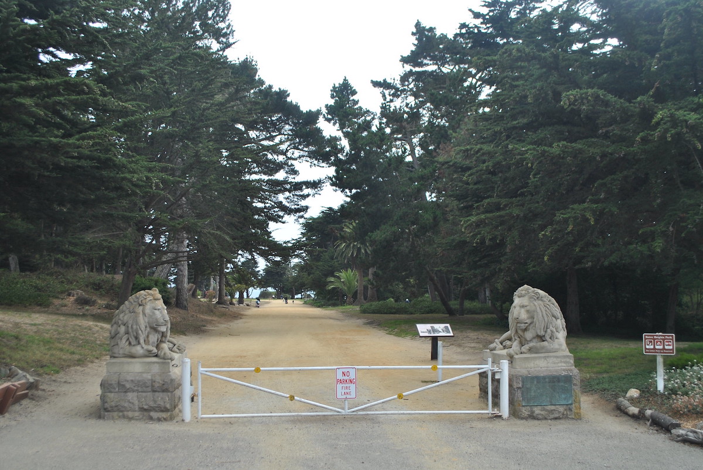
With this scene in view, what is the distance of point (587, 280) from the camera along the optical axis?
78.2ft

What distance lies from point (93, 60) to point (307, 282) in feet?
199

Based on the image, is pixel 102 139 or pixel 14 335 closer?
pixel 102 139

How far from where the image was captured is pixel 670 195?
14.8 m

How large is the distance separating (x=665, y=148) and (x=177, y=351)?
12.8 meters

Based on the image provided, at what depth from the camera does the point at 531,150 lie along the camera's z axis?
15.4 metres

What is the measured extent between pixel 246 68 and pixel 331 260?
1381 inches

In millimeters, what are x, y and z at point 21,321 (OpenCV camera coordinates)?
(-9863, 2595, 16594)

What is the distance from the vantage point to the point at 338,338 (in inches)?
884

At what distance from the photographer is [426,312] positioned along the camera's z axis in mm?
37188

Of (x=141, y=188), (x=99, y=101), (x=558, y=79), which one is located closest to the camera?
(x=99, y=101)

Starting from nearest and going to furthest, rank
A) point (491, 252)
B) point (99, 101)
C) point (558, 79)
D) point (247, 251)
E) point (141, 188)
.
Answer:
1. point (99, 101)
2. point (141, 188)
3. point (558, 79)
4. point (491, 252)
5. point (247, 251)

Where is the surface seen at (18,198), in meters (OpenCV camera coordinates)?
(-6.78, -0.75, 11.29)

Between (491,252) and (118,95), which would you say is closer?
(118,95)

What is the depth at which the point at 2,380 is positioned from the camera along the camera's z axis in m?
9.34

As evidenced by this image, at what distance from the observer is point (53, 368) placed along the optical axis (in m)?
11.9

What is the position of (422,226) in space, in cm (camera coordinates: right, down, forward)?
(352, -44, 2761)

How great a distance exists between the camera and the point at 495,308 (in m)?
25.4

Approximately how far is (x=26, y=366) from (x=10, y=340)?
1.91m

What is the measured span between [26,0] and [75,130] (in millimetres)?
2877

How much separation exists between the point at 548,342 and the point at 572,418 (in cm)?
116

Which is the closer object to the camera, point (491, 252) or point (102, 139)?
point (102, 139)

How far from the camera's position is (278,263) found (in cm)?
2969
